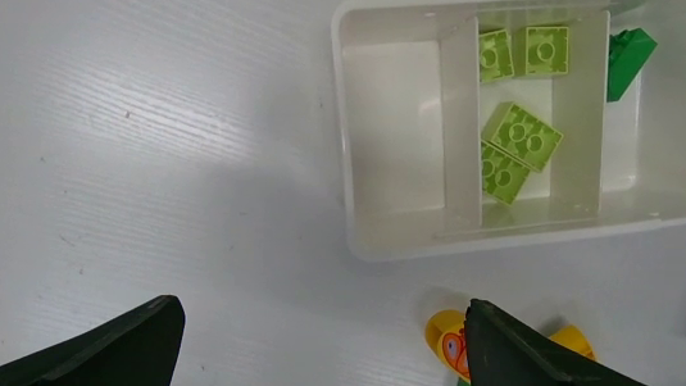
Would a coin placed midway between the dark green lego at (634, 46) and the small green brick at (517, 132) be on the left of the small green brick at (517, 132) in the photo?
no
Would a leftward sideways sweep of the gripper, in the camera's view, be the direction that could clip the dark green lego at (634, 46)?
no
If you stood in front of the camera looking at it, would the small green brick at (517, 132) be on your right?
no
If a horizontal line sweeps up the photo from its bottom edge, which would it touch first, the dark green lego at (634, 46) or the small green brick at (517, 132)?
the small green brick
